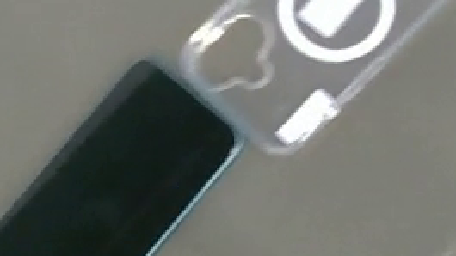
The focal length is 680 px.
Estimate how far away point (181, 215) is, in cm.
32.7
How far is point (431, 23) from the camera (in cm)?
33.0
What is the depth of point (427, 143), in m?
0.322
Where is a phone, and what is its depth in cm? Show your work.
Position in the image: (152, 146)
Edge pixels: (50, 161), (155, 250)
Span in the image = sqrt((155 - 50)**2 + (250 - 161)**2) = 138 px
True span ~ 7.1 cm
Distance = focal length * true span / span in the image = 680 * 7.1 / 138 = 35.0 cm
